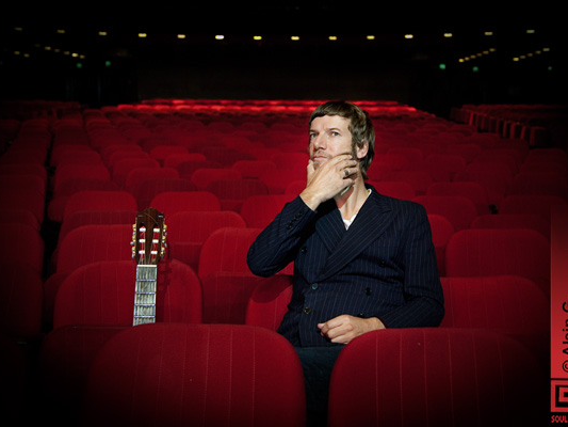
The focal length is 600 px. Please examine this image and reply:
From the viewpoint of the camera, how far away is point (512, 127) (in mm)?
12494

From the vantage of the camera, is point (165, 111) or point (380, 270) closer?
point (380, 270)

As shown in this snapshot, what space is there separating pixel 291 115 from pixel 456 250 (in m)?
13.1

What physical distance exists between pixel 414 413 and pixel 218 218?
230 centimetres

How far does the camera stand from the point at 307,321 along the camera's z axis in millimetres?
2048

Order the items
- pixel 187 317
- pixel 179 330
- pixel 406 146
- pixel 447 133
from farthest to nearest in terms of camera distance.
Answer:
pixel 447 133, pixel 406 146, pixel 187 317, pixel 179 330

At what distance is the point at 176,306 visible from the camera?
2.43 metres

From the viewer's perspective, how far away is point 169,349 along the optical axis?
1.61 m

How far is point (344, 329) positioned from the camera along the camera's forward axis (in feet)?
6.25

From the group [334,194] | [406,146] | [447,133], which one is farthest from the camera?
[447,133]

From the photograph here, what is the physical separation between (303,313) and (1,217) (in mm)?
2390

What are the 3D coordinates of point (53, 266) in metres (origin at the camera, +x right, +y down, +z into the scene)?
(-1.35, 0.31, 3.54)

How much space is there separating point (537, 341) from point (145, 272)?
1350mm

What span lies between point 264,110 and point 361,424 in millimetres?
17093

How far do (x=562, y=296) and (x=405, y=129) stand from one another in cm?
920

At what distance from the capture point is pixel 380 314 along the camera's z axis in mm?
2072

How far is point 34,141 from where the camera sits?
7.96 meters

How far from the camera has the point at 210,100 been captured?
22.0 meters

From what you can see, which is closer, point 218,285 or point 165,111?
point 218,285

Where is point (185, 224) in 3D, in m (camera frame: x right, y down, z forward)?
(-0.60, 0.07, 3.69)

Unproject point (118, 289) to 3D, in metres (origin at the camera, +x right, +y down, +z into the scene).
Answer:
(-0.66, 0.30, 2.41)

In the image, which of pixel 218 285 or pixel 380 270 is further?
pixel 218 285

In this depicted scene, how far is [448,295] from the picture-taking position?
7.52ft
